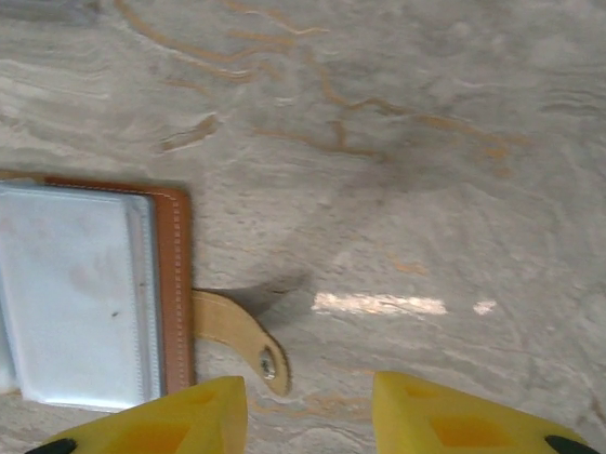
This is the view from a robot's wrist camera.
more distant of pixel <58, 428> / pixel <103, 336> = pixel <58, 428>
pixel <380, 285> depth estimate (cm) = 16
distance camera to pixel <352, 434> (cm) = 18
